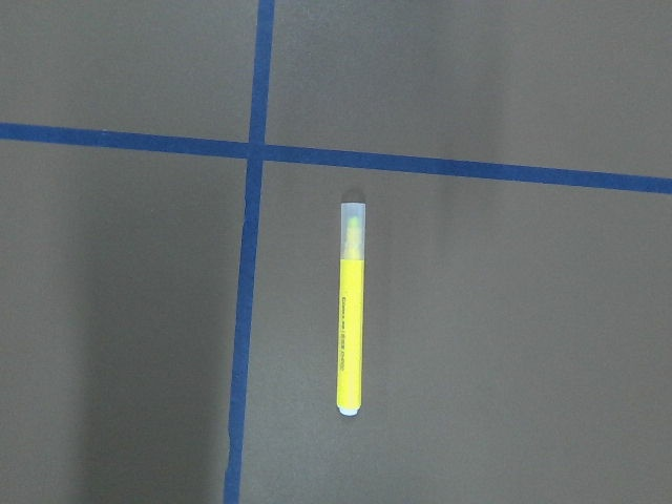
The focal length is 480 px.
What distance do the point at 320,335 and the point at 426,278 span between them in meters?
0.078

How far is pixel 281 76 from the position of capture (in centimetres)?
30.7

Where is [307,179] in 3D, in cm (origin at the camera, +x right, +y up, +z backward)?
(-1.9, 4.6, -31.0)

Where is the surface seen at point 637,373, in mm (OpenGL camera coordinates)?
(204, -83, -327)

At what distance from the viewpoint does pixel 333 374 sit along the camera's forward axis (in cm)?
31.6

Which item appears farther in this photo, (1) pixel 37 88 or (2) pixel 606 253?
(2) pixel 606 253

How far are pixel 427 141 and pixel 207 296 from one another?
17.3 cm

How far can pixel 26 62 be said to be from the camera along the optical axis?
29.9 cm

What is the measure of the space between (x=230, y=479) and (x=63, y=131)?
24.5 centimetres

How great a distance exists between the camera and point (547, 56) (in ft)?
1.031

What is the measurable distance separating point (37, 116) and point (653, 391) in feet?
1.446

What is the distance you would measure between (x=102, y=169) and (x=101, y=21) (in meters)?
0.092

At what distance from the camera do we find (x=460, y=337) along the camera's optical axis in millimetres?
319

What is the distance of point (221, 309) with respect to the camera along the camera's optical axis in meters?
0.310

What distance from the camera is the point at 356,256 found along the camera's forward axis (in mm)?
312

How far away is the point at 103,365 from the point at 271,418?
4.41 inches

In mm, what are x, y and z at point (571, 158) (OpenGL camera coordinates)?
(155, 61, -318)

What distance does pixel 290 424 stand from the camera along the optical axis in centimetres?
31.6

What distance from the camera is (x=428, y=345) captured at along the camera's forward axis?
0.318 meters
